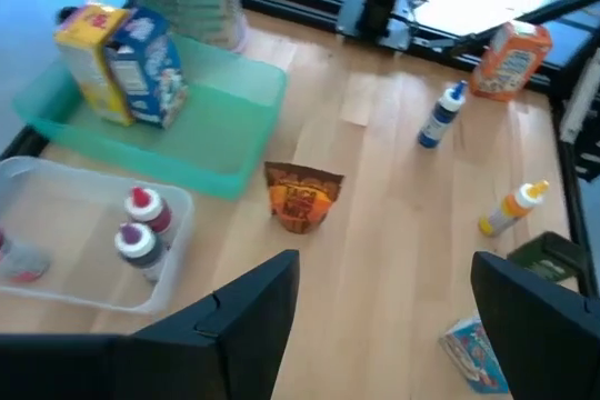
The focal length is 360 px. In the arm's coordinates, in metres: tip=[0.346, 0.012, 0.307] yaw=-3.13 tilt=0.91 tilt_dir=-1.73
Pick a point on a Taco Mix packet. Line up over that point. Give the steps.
Taco Mix packet: pixel (305, 188)
Going straight down, the gripper lands at: (297, 375)
Gap right in the picture ≈ -0.013 m, after correcting for the viewing angle (in raw pixels, the point is right of the landing spot)
Gap up in the picture ≈ 0.164 m
Picture right, in the arm's axes = (cos(yaw), sin(yaw)) = (cos(-3.13), sin(-3.13)) = (-1.000, -0.012)
Picture up, in the arm's axes = (-sin(yaw), cos(yaw)) = (0.012, -1.000)
Move = gap right × picture right + gap up × picture up = -0.013 × (-1.000, -0.012) + 0.164 × (0.012, -1.000) = (0.015, -0.164) m
Goal = tip + move = (0.346, 0.012) + (0.015, -0.164) = (0.361, -0.152) m
Length of the move = √(0.015² + (-0.164)²) = 0.165 m
Lined up already (within 0.02 m)? 0.165 ≥ 0.02, so no
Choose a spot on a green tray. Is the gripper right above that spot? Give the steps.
Green tray: pixel (200, 155)
Going straight down, the gripper lands at: (297, 375)
Gap right in the picture ≈ -0.146 m
Gap up in the picture ≈ 0.258 m
Picture right, in the arm's axes = (cos(yaw), sin(yaw)) = (cos(-3.13), sin(-3.13)) = (-1.000, -0.012)
Picture up, in the arm's axes = (-sin(yaw), cos(yaw)) = (0.012, -1.000)
Move = gap right × picture right + gap up × picture up = -0.146 × (-1.000, -0.012) + 0.258 × (0.012, -1.000) = (0.149, -0.256) m
Goal = tip + move = (0.346, 0.012) + (0.149, -0.256) = (0.495, -0.244) m
Length of the move = √(0.149² + (-0.256)²) = 0.296 m
Lined up (within 0.02 m)? 0.296 ≥ 0.02, so no
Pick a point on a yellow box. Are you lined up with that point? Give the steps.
Yellow box: pixel (82, 35)
Going straight down, the gripper lands at: (297, 375)
Gap right in the picture ≈ -0.253 m
Gap up in the picture ≈ 0.297 m
Picture right, in the arm's axes = (cos(yaw), sin(yaw)) = (cos(-3.13), sin(-3.13)) = (-1.000, -0.012)
Picture up, in the arm's axes = (-sin(yaw), cos(yaw)) = (0.012, -1.000)
Move = gap right × picture right + gap up × picture up = -0.253 × (-1.000, -0.012) + 0.297 × (0.012, -1.000) = (0.257, -0.294) m
Goal = tip + move = (0.346, 0.012) + (0.257, -0.294) = (0.603, -0.282) m
Length of the move = √(0.257² + (-0.294)²) = 0.390 m
Lined up (within 0.02 m)? 0.390 ≥ 0.02, so no
